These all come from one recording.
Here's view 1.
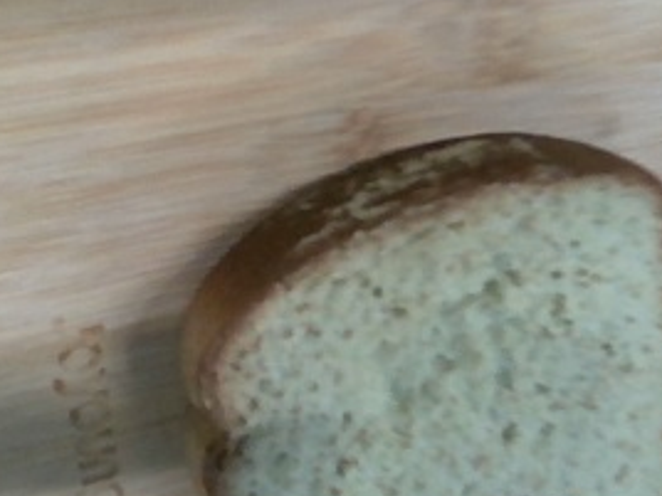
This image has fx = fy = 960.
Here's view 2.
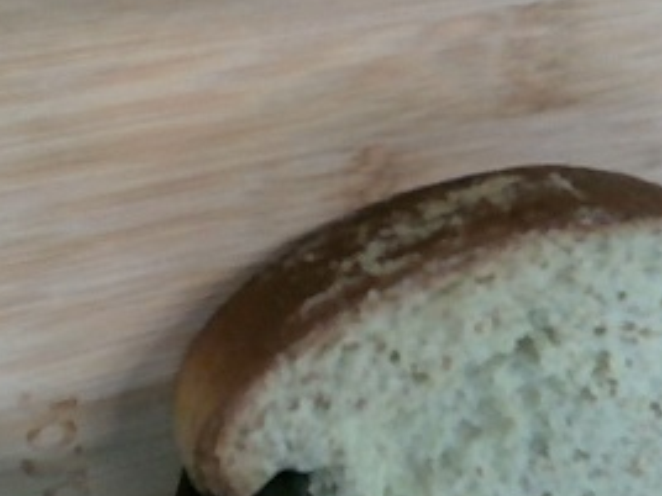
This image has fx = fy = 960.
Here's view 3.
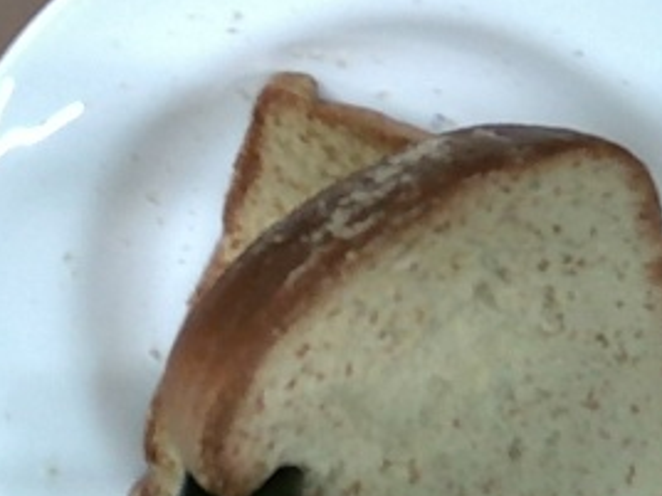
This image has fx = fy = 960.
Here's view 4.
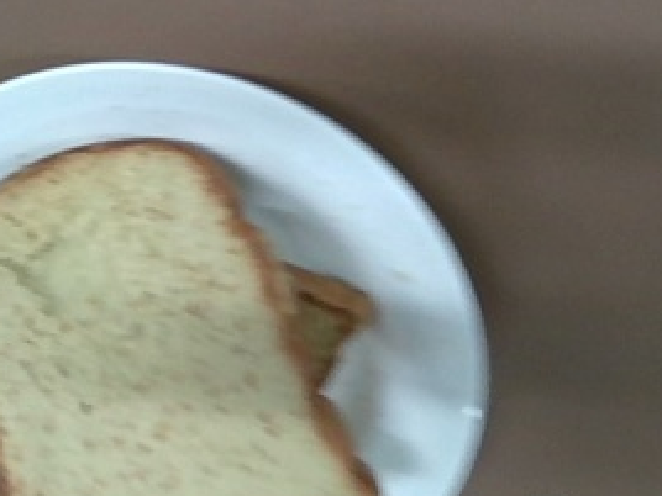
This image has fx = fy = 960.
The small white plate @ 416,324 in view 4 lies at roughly 325 mm from the camera.
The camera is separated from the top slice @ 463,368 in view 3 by 157 mm.
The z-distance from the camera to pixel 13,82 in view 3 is 204 mm.
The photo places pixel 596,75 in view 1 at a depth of 184 mm.
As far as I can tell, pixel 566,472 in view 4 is 377 mm from the camera.
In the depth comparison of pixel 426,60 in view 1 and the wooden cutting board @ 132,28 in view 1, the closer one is the wooden cutting board @ 132,28 in view 1.
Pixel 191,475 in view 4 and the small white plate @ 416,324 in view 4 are 88 mm apart.
